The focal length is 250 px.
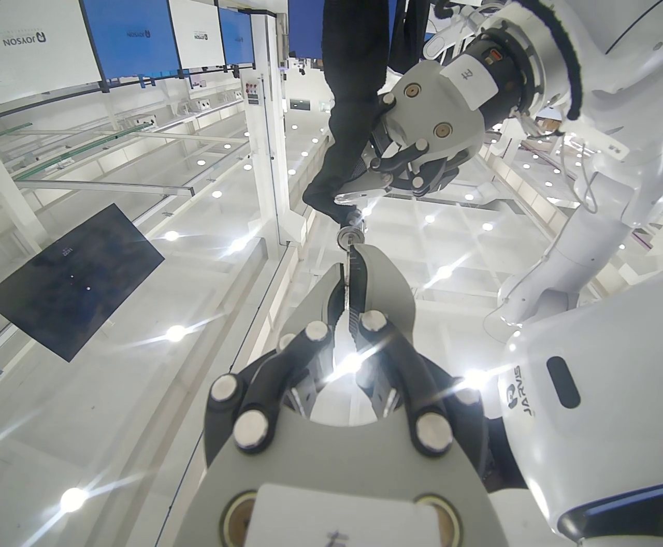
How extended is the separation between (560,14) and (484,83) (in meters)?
0.06

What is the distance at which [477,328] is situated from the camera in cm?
394.9

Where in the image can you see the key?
[348,285]

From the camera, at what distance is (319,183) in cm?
20.8

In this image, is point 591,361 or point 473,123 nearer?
point 473,123

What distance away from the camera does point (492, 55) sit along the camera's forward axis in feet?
0.53

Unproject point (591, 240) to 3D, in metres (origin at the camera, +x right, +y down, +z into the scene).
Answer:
(0.401, -0.033, 0.383)

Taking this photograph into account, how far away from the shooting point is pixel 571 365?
10.92 inches

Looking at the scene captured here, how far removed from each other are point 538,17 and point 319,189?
0.19m

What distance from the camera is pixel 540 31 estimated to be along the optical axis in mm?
150

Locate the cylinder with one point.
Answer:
(350, 237)

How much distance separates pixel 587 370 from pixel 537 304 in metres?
0.23

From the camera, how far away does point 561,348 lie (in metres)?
0.30

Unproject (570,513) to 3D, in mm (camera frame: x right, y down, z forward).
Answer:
(217, 241, 203)

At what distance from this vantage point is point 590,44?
0.15 m

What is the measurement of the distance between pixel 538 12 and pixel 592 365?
333mm

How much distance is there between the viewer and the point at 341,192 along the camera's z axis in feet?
0.68
